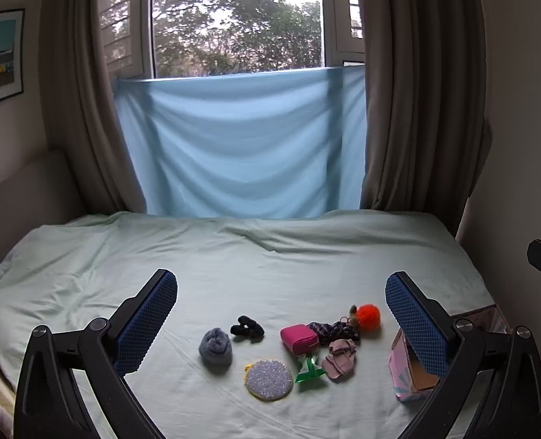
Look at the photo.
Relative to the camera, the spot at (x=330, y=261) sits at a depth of 0.812 m.
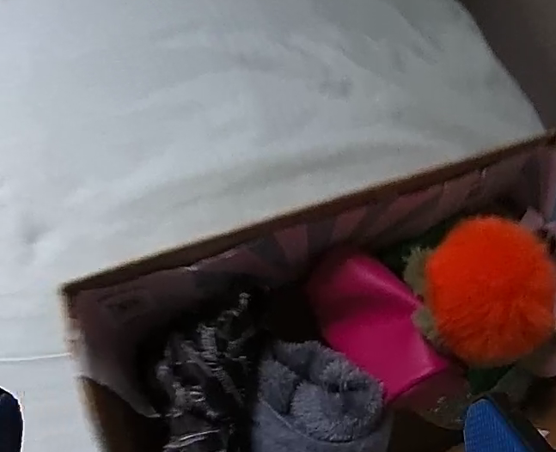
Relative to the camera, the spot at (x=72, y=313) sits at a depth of 0.234 m.
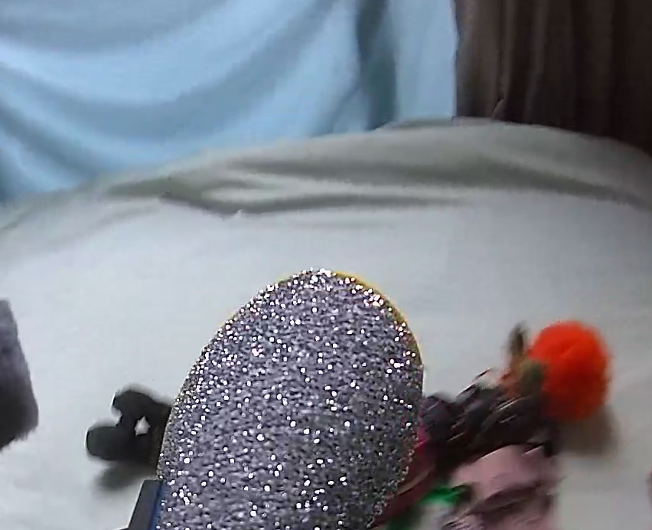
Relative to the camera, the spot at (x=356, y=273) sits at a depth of 0.457 m.
